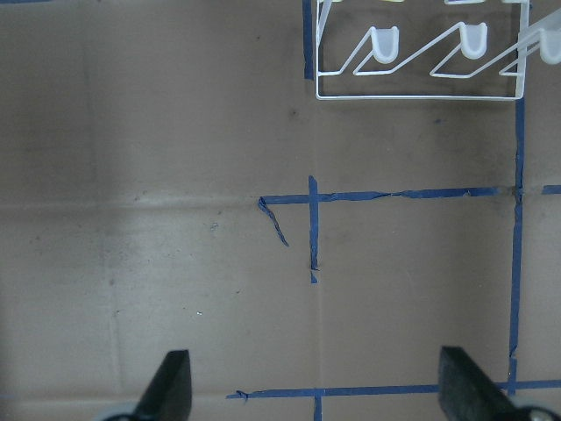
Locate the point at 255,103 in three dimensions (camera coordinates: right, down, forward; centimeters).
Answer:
(-3.4, -12.0, 46.2)

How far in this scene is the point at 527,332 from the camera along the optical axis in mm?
492

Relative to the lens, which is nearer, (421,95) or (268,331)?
(421,95)

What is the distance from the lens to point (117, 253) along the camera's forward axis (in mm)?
483

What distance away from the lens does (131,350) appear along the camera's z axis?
0.498 meters

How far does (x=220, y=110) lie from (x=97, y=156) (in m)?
0.152

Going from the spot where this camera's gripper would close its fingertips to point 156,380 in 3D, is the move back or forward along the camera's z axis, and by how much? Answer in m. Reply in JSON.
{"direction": "back", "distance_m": 0.037}

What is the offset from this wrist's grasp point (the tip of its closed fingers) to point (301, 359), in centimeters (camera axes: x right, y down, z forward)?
(1.0, 12.6, 33.9)

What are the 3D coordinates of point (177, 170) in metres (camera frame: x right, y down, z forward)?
(-0.125, -0.044, 0.472)

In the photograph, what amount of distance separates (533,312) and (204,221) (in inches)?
16.17

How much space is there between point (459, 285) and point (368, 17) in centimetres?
32.7

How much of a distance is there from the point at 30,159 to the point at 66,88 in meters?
0.093

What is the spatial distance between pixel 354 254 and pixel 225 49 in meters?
0.278

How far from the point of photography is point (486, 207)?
18.68 inches

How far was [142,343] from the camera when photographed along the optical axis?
19.55 inches

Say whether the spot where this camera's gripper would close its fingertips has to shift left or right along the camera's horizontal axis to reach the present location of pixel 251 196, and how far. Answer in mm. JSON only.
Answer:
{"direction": "left", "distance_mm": 51}

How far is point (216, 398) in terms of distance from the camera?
50.5 centimetres

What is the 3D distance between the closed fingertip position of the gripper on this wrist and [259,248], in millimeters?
325

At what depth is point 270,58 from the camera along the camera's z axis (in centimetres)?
45.6

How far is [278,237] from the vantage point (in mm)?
481

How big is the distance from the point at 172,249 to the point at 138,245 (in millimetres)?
41

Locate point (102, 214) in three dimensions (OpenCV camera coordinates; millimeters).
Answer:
(-216, 7, 477)

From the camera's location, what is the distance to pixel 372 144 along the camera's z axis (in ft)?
1.531
